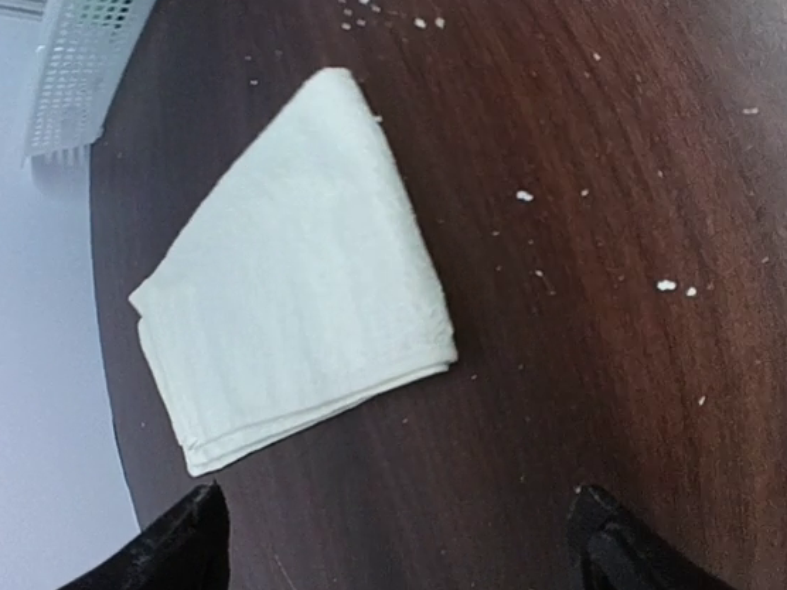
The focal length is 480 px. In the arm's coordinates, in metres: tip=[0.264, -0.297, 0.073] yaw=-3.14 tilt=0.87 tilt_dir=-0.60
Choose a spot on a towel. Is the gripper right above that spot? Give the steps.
Towel: pixel (290, 306)
Spot straight below the gripper: (535, 445)
Gap right in the picture ~ -0.107 m
Gap up in the picture ~ 0.039 m
Picture right, in the arm's axes = (cos(yaw), sin(yaw)) = (cos(-3.14), sin(-3.14)) = (-1.000, -0.002)
Picture up, in the arm's axes = (-sin(yaw), cos(yaw)) = (0.002, -1.000)
Move = gap right * picture right + gap up * picture up = -0.107 * (-1.000, -0.002) + 0.039 * (0.002, -1.000) = (0.107, -0.039) m
New position = tip + move = (0.264, -0.297) + (0.107, -0.039) = (0.371, -0.336) m
Distance to move = sqrt(0.107**2 + (-0.039)**2) = 0.114 m
Lined up (within 0.02 m)? 0.114 >= 0.02, so no
